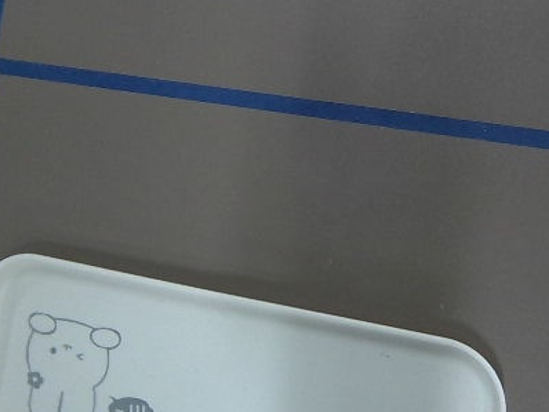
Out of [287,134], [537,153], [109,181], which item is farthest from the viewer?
[109,181]

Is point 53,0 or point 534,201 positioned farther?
point 53,0

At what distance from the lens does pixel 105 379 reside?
0.394 meters

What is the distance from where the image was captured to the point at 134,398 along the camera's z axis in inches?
15.34

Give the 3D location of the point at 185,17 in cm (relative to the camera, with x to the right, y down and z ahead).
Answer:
(-5.3, -11.4, 38.3)

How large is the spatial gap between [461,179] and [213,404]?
190 mm

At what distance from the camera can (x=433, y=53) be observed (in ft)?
1.133

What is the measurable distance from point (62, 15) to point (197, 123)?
4.43 inches

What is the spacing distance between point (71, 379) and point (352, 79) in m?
0.243

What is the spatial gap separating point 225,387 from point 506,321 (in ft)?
0.532

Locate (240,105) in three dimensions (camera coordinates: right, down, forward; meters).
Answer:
(-0.020, -0.059, 0.375)

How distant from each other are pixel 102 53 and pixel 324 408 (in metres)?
0.248

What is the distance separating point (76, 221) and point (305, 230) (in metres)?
0.142

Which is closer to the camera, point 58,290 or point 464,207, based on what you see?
point 464,207

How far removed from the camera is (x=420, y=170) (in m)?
0.349

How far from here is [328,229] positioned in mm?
362

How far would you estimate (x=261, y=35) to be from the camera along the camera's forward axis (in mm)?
371

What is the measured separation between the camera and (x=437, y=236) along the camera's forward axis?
1.137 ft

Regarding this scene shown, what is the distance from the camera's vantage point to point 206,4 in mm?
379

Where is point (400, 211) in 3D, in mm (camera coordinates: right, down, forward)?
(70, 3, 352)

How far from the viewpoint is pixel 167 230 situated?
15.24 inches

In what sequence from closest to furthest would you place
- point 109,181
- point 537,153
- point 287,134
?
point 537,153 → point 287,134 → point 109,181

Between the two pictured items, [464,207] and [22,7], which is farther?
[22,7]
